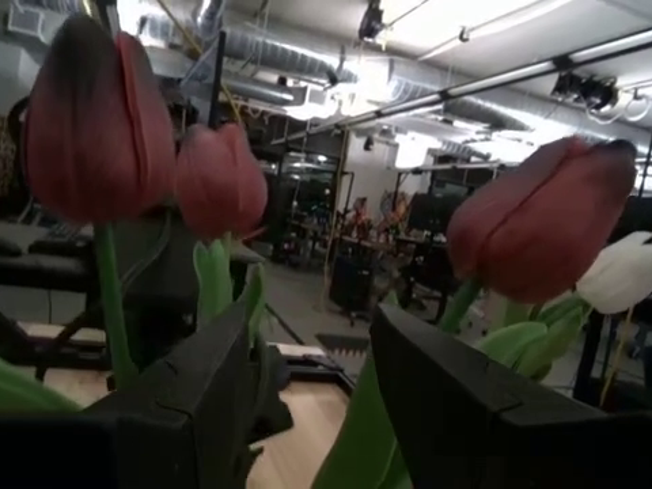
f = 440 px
How far ahead of your fingertips is the white tulip at pixel x=629, y=269, counting only the way the gripper faces? Give it in centimetres.
=> Roughly 12.3 centimeters.
Should the TCP slide left or right to align with the white tulip at pixel x=629, y=269?
=> From what I can see, right.
